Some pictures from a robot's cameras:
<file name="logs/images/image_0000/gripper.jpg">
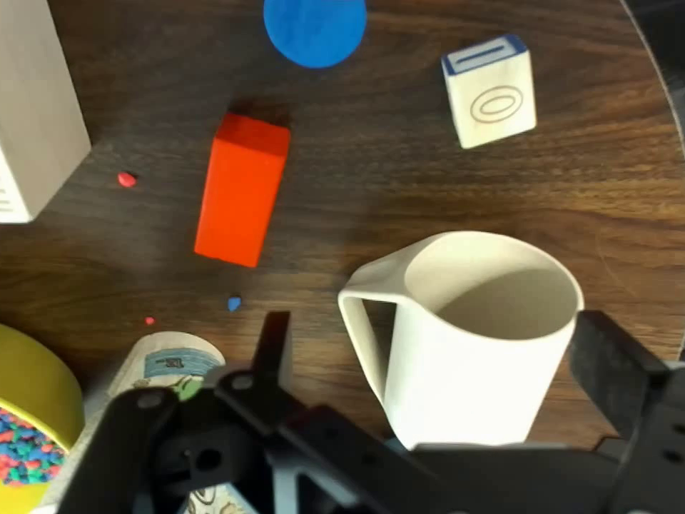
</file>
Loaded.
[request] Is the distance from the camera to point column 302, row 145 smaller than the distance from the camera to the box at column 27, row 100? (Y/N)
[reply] N
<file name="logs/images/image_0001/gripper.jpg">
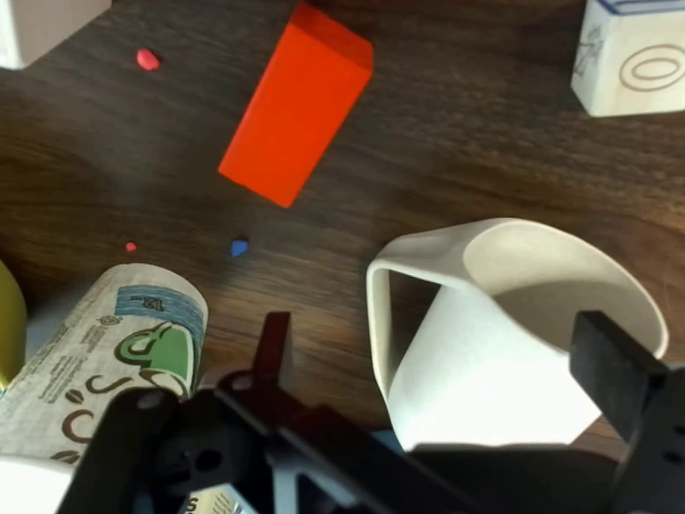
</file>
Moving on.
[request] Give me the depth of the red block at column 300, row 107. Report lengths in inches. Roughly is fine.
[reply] About 7 inches.
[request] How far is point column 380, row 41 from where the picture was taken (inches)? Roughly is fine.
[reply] 7 inches or so.
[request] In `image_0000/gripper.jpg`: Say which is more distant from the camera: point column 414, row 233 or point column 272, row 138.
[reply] I'd go with point column 414, row 233.
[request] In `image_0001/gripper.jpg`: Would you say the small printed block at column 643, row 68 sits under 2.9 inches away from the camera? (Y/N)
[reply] N
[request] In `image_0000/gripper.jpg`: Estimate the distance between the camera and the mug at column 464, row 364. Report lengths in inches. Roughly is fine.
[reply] About 9 inches.
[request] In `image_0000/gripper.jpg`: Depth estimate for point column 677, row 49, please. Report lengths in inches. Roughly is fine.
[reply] 46 inches, roughly.
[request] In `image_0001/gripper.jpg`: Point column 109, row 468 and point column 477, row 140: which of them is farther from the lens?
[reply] Looks like point column 477, row 140.
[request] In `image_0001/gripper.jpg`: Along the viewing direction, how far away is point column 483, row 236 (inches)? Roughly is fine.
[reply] Around 8 inches.
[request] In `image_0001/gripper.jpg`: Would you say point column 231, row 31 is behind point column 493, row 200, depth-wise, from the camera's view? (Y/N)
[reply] N
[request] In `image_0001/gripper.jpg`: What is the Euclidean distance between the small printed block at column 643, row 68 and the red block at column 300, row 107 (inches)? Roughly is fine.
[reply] ~4 inches
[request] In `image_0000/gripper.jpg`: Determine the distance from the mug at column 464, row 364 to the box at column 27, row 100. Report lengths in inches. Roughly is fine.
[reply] Roughly 8 inches in a straight line.
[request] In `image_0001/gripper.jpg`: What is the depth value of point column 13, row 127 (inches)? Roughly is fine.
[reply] Roughly 8 inches.
